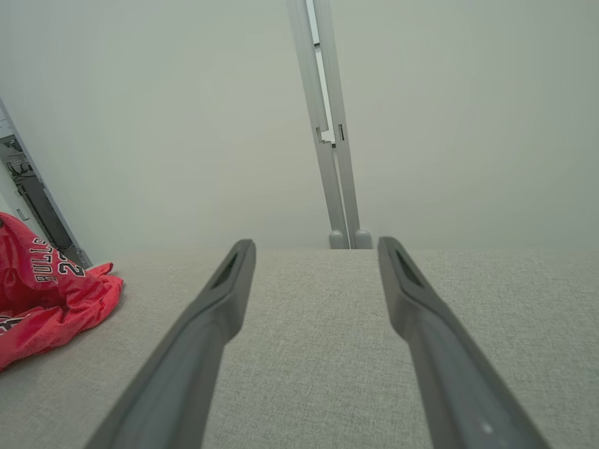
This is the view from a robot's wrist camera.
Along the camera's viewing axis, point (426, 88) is 59.4 cm out.
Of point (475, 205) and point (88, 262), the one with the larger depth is point (88, 262).
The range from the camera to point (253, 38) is 65.9 cm.
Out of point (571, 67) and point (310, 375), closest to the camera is point (310, 375).
